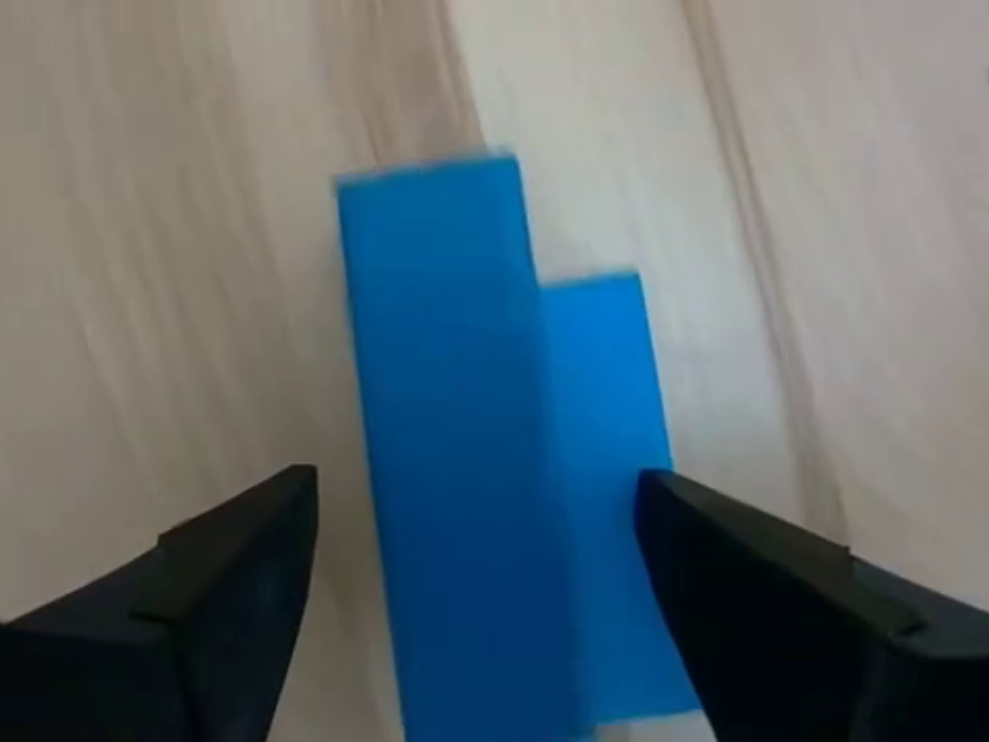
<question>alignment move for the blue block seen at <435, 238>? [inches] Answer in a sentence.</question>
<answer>Go 0.3 inches to the left and 1.6 inches up.</answer>
